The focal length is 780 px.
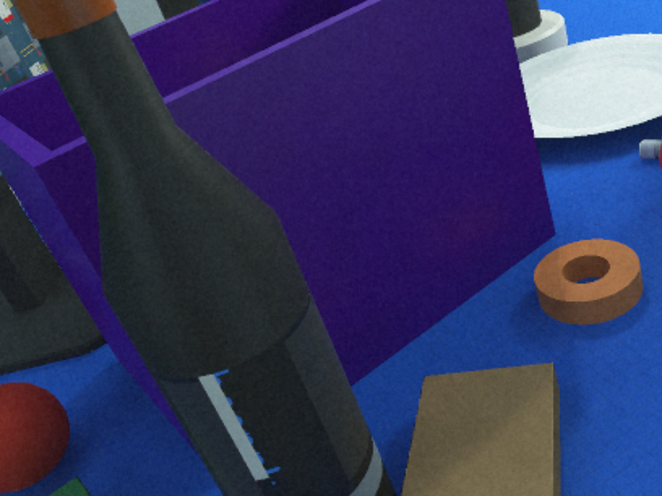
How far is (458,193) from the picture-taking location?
52.1cm

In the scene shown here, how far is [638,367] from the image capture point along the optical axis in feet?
1.45

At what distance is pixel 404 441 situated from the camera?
45.9cm

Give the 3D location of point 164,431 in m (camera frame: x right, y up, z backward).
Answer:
(-0.110, -0.124, -0.546)

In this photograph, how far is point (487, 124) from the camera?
51.8 cm

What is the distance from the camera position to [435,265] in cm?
52.8

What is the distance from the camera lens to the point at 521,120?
21.00 inches

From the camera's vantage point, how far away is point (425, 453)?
0.41 m

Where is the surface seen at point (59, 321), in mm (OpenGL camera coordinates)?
(-232, -64, -711)

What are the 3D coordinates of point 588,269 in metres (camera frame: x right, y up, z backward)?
(0.178, -0.015, -0.524)

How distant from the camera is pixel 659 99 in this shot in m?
0.71

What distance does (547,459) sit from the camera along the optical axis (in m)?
0.38
